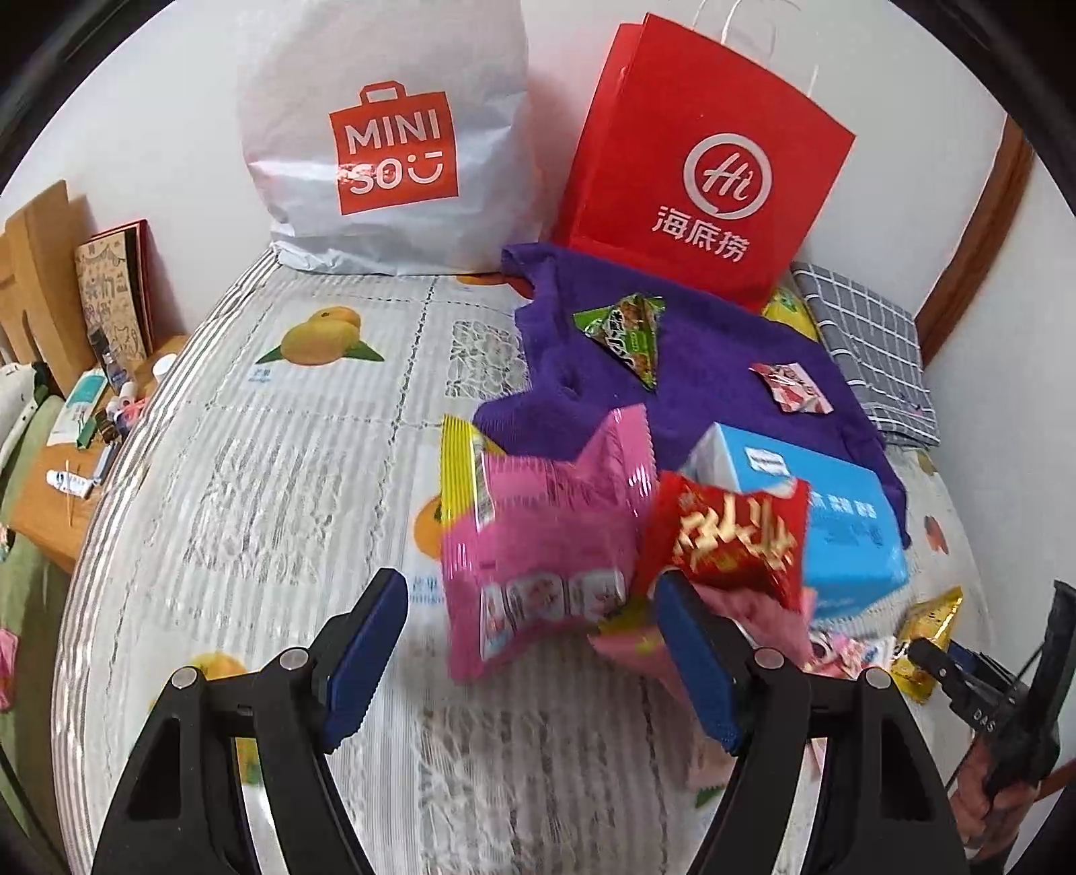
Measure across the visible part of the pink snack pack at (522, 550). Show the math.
Physical size ≈ 8.8 cm
Endpoints: (443, 577), (647, 510)
Apparent size = √((647 − 443)² + (577 − 510)²) = 215 px
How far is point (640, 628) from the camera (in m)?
0.137
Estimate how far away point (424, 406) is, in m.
0.228
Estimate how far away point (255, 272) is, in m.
0.278
